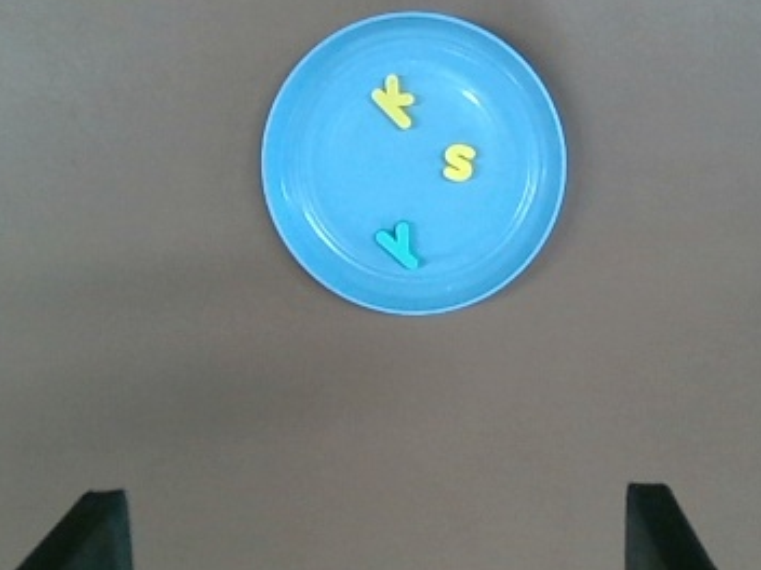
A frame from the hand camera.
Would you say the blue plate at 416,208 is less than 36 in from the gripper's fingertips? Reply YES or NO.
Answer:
YES.
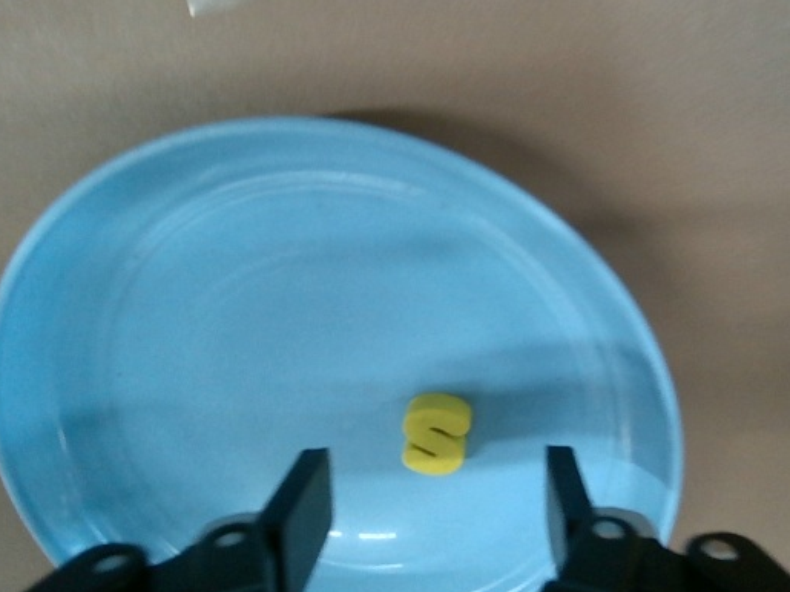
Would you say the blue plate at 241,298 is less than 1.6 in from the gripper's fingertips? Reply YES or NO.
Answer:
NO.
